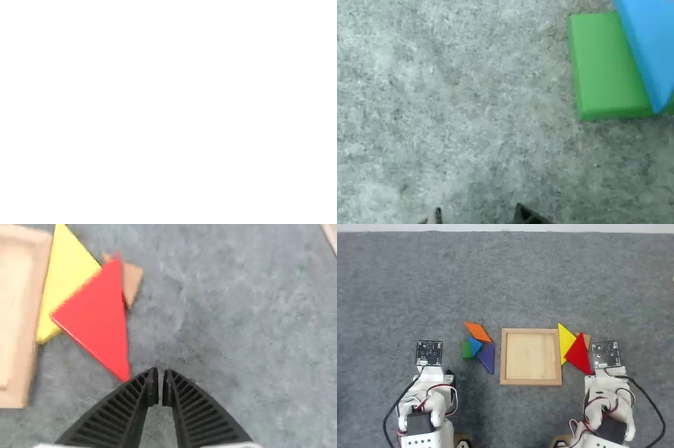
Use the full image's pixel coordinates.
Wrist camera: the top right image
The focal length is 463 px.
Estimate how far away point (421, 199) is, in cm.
14.7
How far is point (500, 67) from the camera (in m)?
0.156
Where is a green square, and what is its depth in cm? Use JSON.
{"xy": [602, 66], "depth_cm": 14.3}
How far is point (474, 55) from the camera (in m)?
0.157
